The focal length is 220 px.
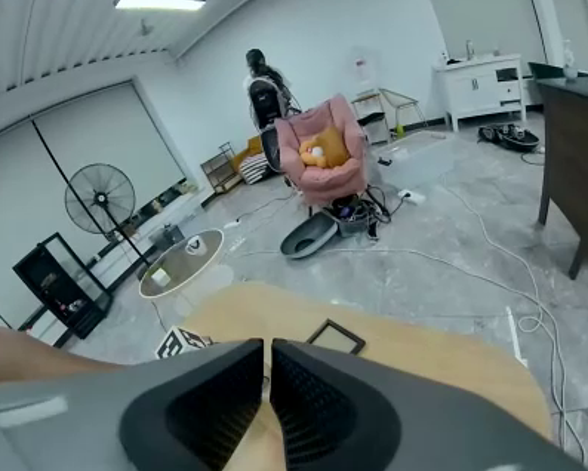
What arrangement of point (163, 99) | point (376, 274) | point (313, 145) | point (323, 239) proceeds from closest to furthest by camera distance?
point (376, 274)
point (323, 239)
point (313, 145)
point (163, 99)

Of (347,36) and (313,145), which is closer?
(313,145)

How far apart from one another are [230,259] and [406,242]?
1413mm

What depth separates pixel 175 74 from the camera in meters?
3.389

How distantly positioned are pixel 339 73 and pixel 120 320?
4.172 meters

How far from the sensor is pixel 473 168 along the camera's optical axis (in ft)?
5.480

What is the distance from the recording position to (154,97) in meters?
3.091

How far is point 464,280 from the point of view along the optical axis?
37.67 inches

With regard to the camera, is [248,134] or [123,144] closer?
[123,144]

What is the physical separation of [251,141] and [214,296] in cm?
367.3

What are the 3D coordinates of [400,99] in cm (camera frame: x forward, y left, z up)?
(257.1, -141.7, 174.9)

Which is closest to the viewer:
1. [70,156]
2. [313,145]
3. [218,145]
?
[313,145]

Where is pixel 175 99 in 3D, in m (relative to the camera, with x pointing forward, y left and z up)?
(3.447, 2.138, 2.541)

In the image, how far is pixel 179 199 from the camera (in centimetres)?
362.4

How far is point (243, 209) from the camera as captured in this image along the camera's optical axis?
2.905 meters

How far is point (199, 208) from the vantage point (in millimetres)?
3418

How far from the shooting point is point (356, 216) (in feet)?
4.997

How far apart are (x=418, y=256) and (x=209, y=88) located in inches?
172.09

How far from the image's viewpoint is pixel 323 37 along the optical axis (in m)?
2.583

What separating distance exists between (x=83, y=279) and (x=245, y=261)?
7.415 feet

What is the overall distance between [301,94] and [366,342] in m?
3.674

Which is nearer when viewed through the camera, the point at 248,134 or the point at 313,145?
the point at 313,145

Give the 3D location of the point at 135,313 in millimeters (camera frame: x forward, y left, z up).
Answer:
(1842, 1562, -782)
